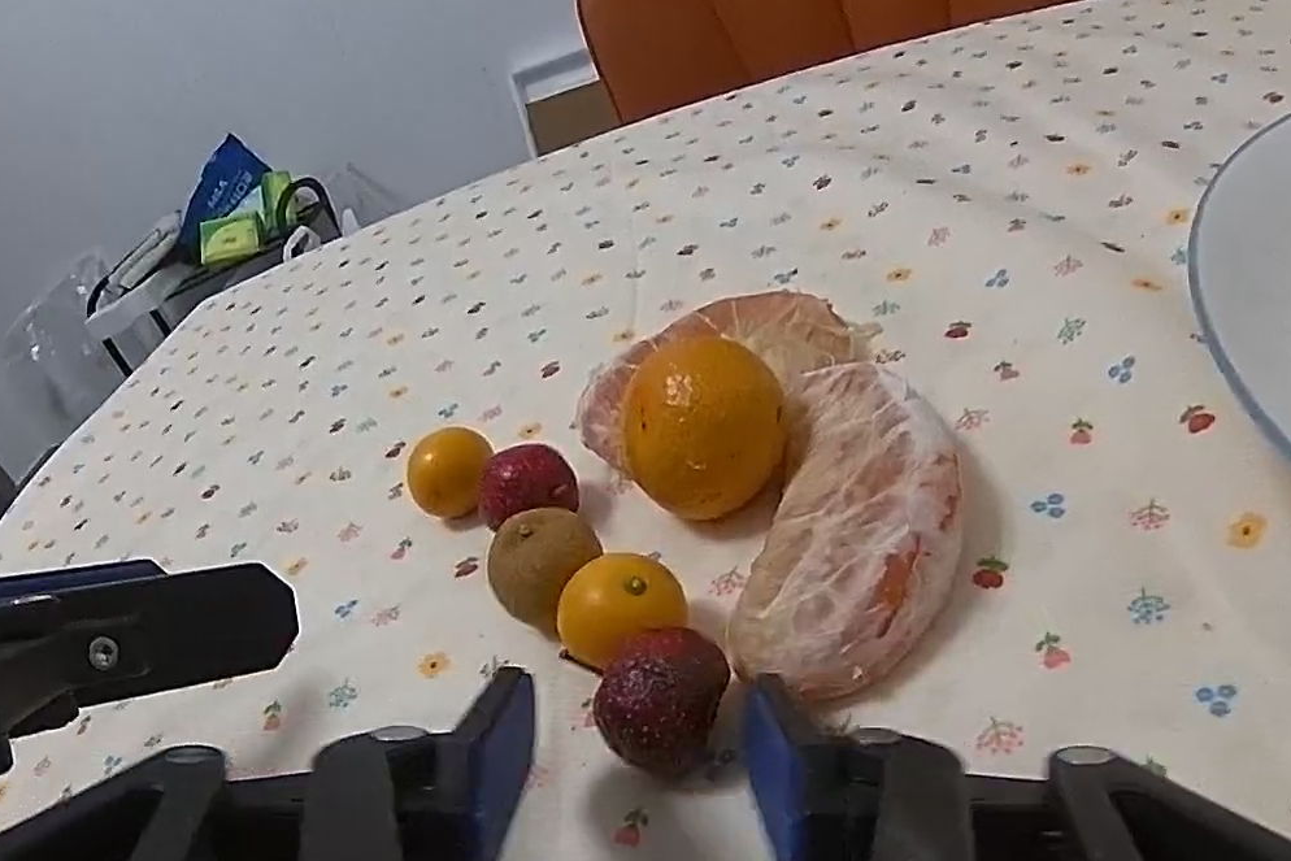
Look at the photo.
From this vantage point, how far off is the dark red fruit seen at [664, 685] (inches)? ~6.3 inches.
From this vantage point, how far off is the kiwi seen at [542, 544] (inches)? ~7.9 inches.
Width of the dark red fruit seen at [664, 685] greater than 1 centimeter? Yep.
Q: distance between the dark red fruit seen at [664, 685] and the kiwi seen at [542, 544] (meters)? ~0.051 meters.
